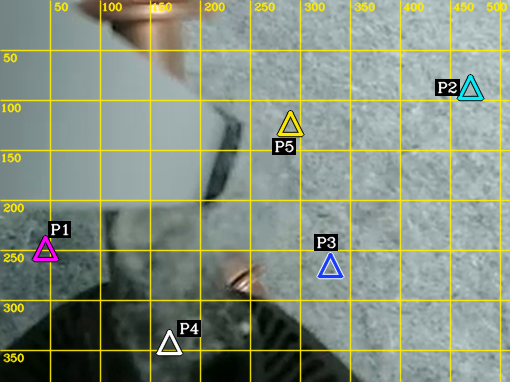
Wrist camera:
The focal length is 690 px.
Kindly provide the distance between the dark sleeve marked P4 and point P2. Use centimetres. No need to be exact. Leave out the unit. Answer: 25
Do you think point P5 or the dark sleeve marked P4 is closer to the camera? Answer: dark sleeve marked P4
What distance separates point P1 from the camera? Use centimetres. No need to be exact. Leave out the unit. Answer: 20
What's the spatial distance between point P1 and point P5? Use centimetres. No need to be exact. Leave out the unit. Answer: 11
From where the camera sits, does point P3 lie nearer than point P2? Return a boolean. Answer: True
